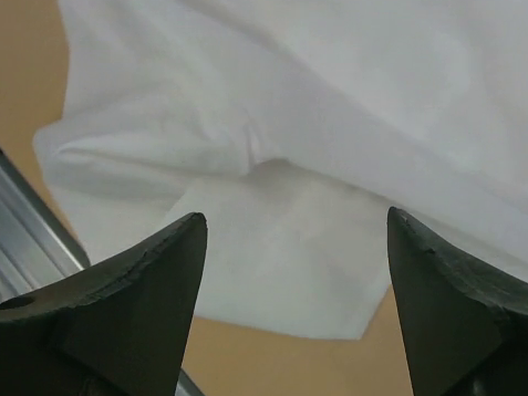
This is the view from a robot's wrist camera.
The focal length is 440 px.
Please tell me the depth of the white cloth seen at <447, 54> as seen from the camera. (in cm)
Looks like 25.4cm.

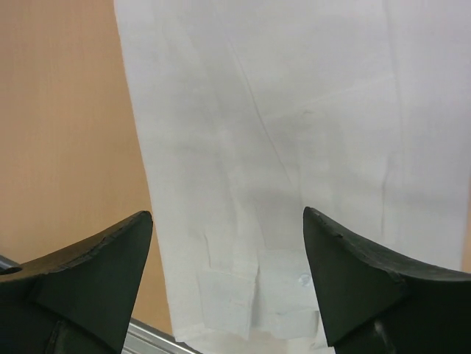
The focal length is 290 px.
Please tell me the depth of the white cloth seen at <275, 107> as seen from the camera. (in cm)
Looks like 22.4cm.

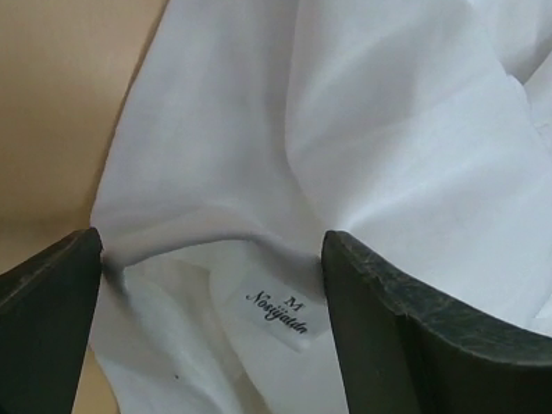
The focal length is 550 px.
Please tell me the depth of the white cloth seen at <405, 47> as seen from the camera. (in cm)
Looks like 16.6cm.

